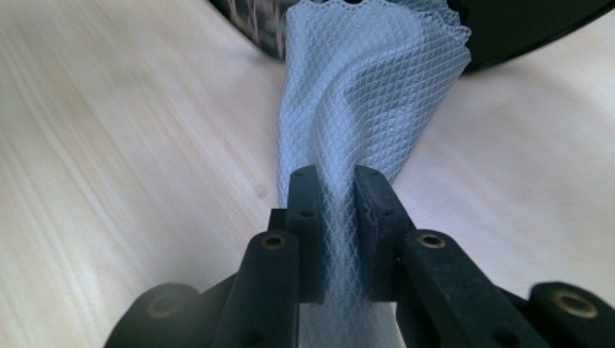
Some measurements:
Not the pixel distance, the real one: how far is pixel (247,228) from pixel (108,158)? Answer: Around 3.3 inches.
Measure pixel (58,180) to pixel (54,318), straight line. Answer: Around 2.6 inches.
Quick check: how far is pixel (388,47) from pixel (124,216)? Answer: Around 5.4 inches, point to point.
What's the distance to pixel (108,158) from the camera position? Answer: 6.3 inches or so.
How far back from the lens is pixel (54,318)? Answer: Close to 5.5 inches.
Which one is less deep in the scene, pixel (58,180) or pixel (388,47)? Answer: Going with pixel (388,47).
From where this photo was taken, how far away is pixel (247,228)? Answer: 5.6 inches or so.
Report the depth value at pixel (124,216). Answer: Pixel (124,216) sits about 5.9 inches away.
